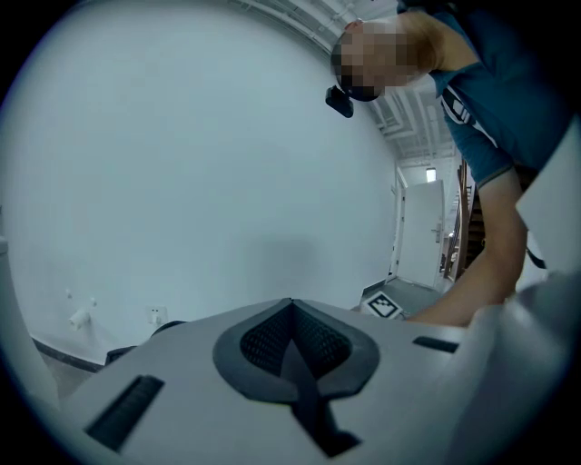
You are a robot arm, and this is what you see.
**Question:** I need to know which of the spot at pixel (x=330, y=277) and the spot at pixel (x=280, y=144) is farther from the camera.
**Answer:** the spot at pixel (x=330, y=277)

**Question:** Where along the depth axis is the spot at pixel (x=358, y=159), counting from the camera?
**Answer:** about 110.2 centimetres

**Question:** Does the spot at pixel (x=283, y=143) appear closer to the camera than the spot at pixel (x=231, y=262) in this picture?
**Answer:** nope

